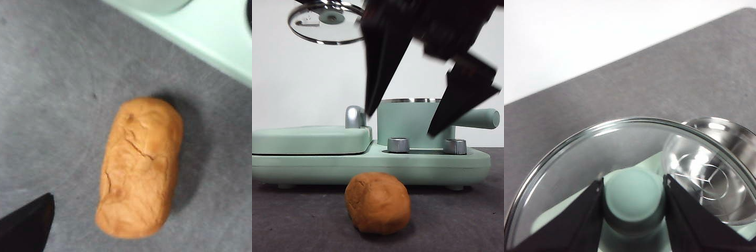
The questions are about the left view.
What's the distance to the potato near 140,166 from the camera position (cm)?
about 17.7 centimetres
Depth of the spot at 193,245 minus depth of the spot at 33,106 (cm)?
about -4.8 centimetres
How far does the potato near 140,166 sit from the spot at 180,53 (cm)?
about 9.6 centimetres
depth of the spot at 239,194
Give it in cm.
about 20.2 centimetres
